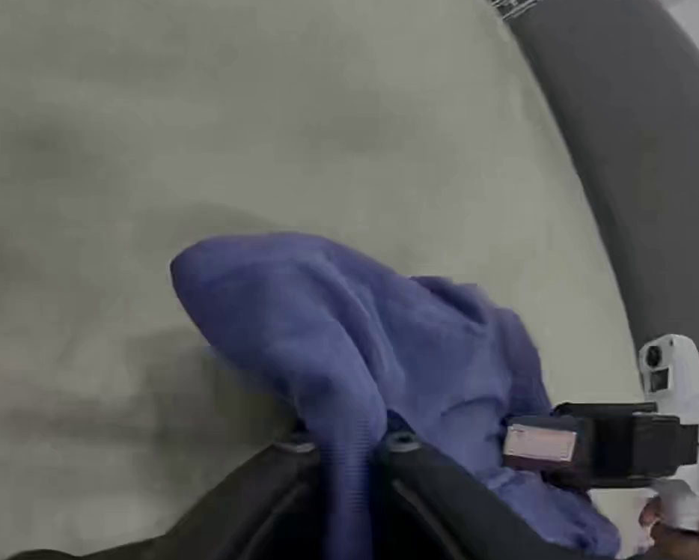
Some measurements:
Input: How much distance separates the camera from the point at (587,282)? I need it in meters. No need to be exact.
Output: 0.67 m
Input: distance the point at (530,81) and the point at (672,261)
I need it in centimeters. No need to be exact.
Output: 62 cm
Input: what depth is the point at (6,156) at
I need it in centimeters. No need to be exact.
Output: 10 cm
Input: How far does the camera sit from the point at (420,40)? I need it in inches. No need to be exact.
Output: 17 in
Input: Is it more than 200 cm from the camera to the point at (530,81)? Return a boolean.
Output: false
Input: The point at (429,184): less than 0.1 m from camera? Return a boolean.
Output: false
